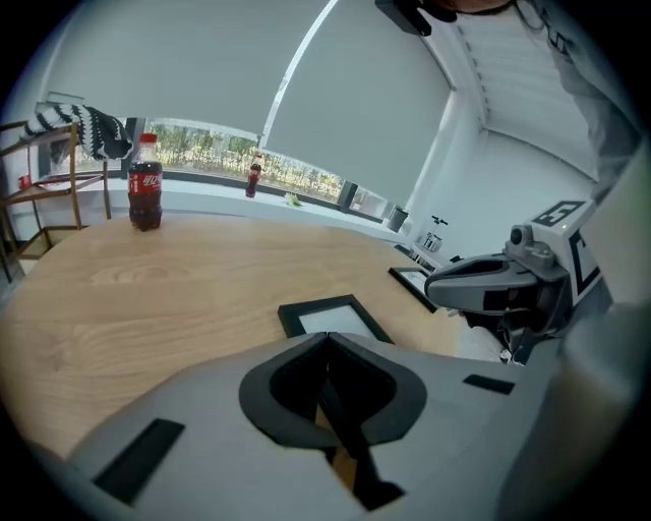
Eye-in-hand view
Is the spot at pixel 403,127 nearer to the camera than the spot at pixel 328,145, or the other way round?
the spot at pixel 328,145

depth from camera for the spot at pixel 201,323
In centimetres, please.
about 11.8 centimeters

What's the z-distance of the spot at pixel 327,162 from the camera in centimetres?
about 105.9 centimeters

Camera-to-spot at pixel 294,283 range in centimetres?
about 22.1 centimeters

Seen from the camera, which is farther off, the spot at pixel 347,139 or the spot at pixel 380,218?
the spot at pixel 380,218

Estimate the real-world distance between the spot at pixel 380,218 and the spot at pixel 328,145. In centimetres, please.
about 120.8 centimeters

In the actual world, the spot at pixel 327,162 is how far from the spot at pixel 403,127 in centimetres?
about 93.0 centimeters

